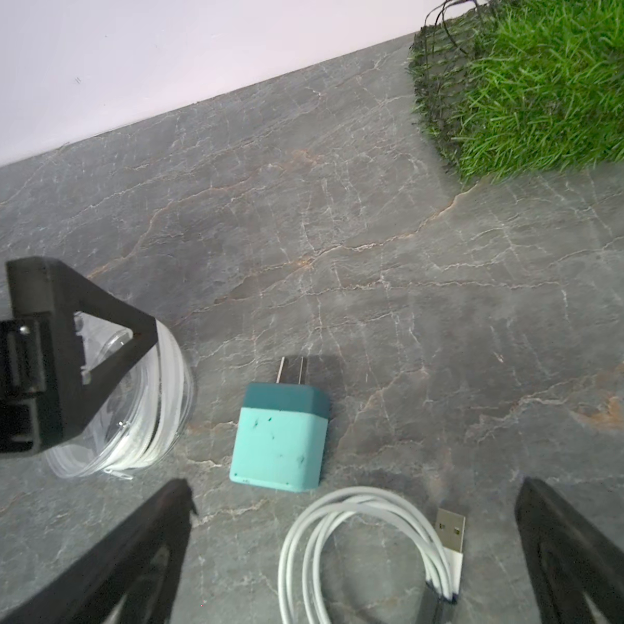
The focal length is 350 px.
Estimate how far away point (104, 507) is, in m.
0.210
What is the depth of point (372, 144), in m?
0.265
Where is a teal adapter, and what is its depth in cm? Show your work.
Position in the image: (280, 440)
Edges: (239, 415), (326, 429)
Apparent size = √((326 - 239)² + (429 - 415)²) = 88 px
Actual size ≈ 4.5 cm
Distance from the camera = focal length × actual size / apparent size = 350 × 4.5 / 88 = 17.9 cm
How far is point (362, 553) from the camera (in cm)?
16.2
